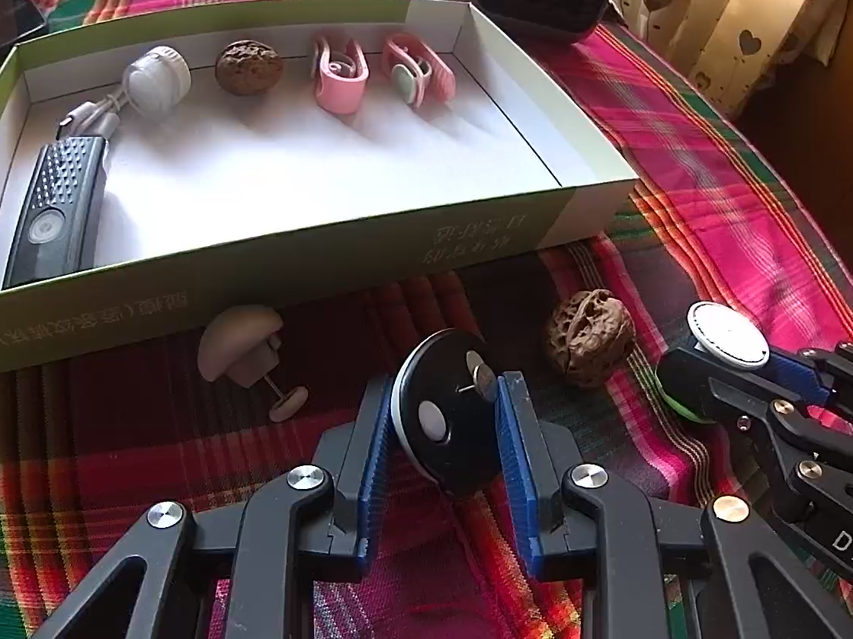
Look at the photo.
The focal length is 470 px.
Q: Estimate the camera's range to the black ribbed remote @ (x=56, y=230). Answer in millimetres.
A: 100 mm
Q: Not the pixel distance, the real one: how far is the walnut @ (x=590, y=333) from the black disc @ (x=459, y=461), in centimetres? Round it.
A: 5 cm
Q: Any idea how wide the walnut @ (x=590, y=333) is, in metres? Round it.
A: 0.03 m
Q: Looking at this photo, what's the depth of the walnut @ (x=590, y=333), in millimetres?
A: 134 mm
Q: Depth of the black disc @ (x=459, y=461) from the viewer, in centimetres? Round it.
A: 11 cm
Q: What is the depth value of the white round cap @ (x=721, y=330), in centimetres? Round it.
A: 14 cm
